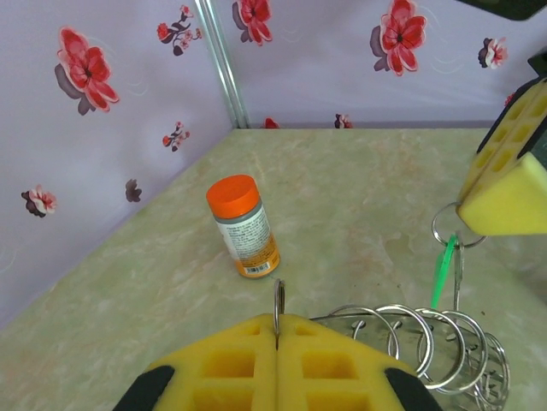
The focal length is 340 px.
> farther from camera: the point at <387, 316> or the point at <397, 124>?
The point at <397, 124>.
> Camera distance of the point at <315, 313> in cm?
Approximately 32.5 cm.
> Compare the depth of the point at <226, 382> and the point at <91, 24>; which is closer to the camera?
The point at <226, 382>.
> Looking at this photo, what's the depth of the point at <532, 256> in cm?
Approximately 31.7 cm.
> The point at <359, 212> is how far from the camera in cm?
Approximately 42.9 cm.
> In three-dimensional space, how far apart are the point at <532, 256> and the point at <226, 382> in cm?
Approximately 36.2 cm.
